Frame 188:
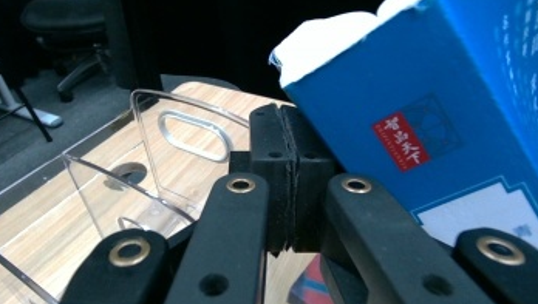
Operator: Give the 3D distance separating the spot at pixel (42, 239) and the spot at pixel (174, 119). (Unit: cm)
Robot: roughly 20.0 centimetres
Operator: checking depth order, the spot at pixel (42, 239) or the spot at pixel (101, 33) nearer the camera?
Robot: the spot at pixel (42, 239)
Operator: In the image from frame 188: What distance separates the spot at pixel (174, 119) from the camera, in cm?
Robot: roughly 29.8 centimetres
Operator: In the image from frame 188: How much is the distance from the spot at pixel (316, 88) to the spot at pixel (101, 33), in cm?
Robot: roughly 186.6 centimetres
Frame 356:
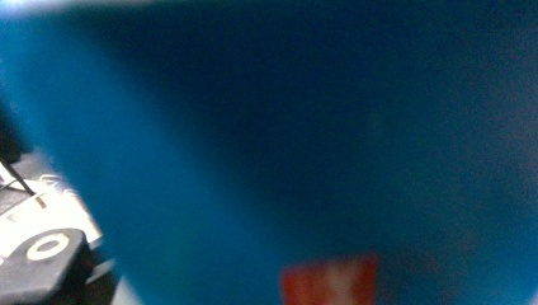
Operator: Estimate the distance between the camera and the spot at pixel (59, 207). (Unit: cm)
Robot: roughly 30.3 centimetres
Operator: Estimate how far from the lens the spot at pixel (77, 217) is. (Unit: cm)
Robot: roughly 29.8 centimetres
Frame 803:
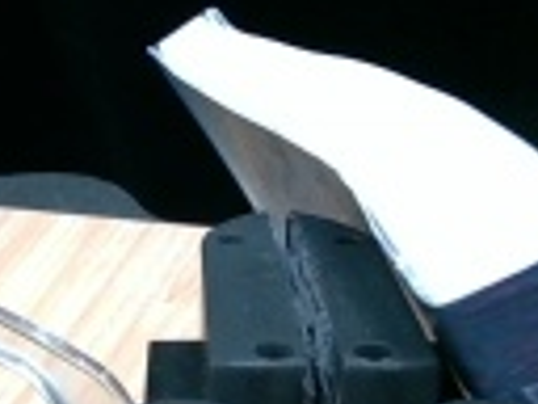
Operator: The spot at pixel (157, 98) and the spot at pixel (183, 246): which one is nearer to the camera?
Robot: the spot at pixel (183, 246)
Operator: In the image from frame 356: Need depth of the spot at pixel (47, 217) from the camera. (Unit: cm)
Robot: roughly 30.6 centimetres
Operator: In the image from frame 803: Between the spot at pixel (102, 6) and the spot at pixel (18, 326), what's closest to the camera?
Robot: the spot at pixel (18, 326)
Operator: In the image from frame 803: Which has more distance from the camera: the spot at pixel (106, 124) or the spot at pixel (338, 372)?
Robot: the spot at pixel (106, 124)
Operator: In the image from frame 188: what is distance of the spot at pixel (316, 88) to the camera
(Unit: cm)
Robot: roughly 8.4 centimetres
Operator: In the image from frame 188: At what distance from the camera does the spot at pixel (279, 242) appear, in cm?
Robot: roughly 9.4 centimetres
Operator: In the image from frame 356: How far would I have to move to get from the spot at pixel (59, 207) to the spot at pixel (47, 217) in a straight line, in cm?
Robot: roughly 2.0 centimetres
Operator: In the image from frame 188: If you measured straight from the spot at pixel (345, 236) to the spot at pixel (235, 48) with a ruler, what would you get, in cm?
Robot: roughly 143.6 centimetres
